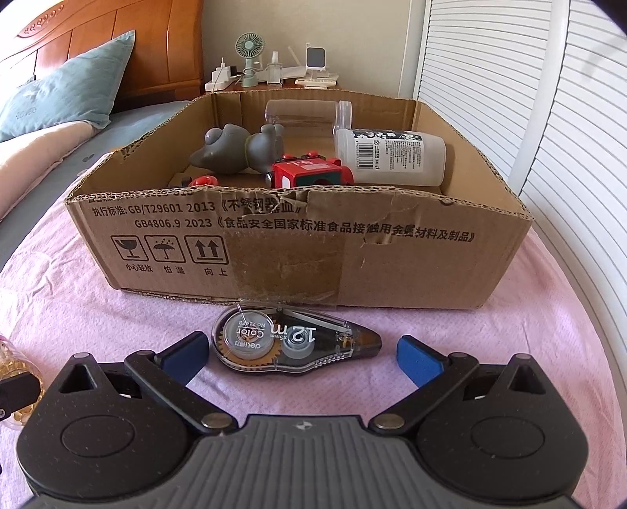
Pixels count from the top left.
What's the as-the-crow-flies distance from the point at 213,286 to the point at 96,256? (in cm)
approx. 7.9 centimetres
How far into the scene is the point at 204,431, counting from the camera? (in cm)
approx. 5.2 centimetres
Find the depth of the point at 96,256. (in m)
approx. 0.146 metres
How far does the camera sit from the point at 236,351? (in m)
approx. 0.137 metres
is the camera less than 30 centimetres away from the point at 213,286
yes
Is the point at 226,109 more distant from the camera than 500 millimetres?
no
